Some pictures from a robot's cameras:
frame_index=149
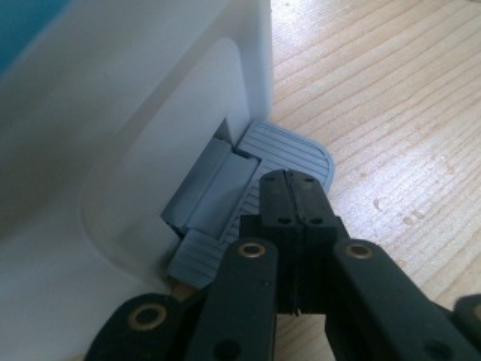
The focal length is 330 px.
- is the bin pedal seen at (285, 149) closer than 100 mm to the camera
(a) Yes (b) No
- b
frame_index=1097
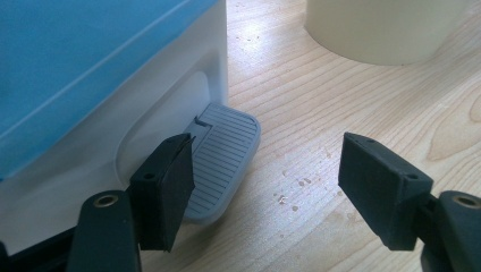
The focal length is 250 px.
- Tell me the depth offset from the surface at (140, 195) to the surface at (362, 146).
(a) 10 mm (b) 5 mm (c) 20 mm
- c
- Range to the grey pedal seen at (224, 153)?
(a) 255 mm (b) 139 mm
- b
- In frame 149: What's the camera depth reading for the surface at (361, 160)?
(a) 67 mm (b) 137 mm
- b
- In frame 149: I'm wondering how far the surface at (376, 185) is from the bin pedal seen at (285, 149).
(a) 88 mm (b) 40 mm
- b
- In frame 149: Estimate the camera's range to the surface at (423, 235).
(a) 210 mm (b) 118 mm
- b
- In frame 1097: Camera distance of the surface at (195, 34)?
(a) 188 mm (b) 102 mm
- b
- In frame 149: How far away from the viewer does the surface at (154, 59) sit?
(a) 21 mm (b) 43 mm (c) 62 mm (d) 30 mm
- c
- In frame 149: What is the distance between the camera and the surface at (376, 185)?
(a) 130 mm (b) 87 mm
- a
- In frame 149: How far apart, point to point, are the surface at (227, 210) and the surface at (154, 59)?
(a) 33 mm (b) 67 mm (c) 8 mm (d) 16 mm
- b
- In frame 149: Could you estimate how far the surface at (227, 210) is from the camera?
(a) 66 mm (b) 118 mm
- b
